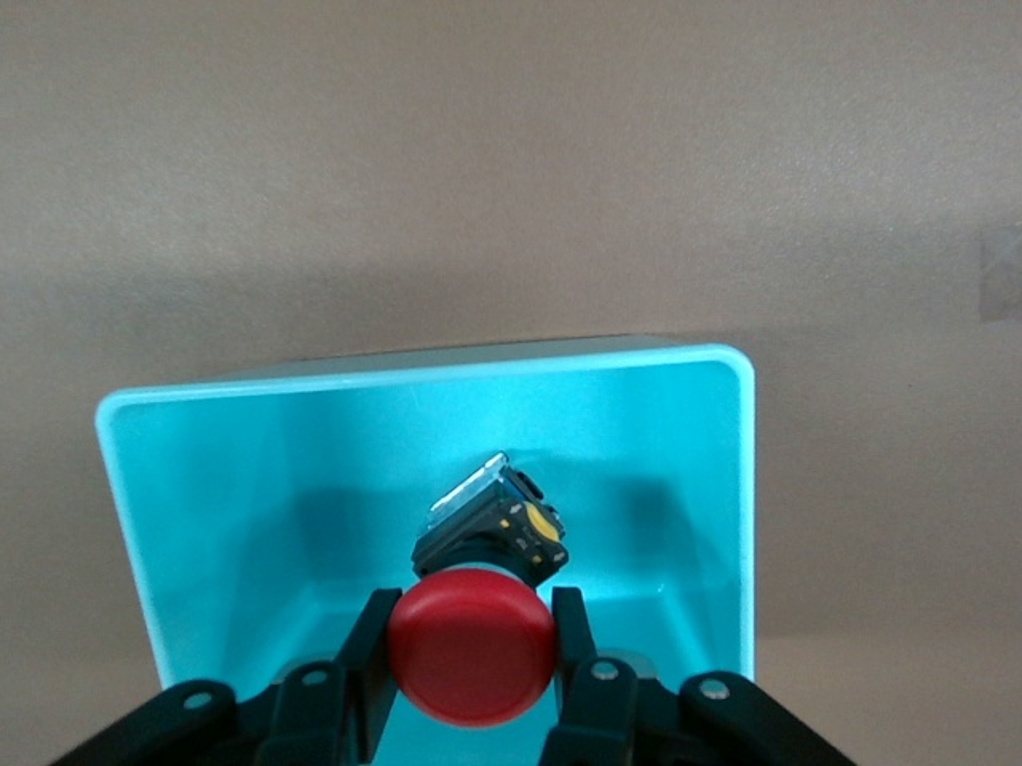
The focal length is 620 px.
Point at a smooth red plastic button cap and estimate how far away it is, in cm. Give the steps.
Position in the image: (470, 634)
Opposite edges: (388, 647), (554, 647)
Size in the image = 554 − 388 = 166 px
Physical size ≈ 3.6 cm
Depth = focal length × physical size / size in the image = 620 × 3.6 / 166 = 13.4 cm
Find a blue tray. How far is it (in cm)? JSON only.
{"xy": [275, 490], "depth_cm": 20.1}
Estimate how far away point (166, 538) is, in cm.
14.9
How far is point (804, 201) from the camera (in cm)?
18.4
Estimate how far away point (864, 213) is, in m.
0.184
